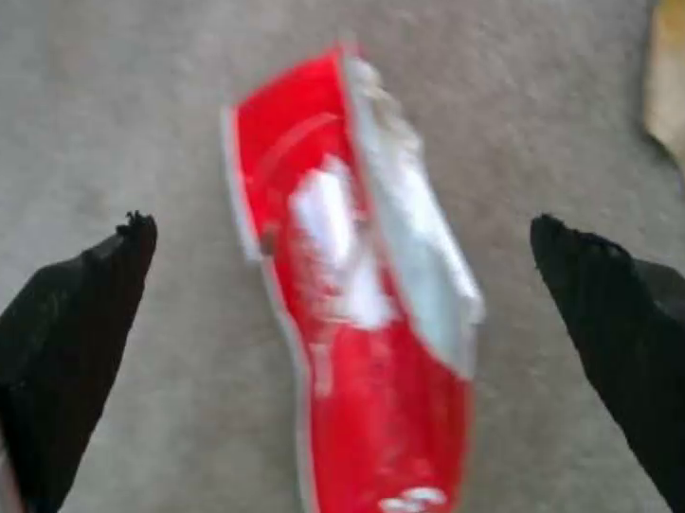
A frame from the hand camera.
**What is the Euclidean distance between pixel (x=517, y=189) and pixel (x=327, y=3) in cm?**
Approx. 12.3 centimetres.

**Determine the distance from pixel (x=609, y=183) to the packet @ (x=353, y=309). (Unit: cm)**
Approx. 13.0 centimetres.

**At what distance from the camera does the packet @ (x=353, y=309) appear in cm?**
Approx. 16.7 centimetres.

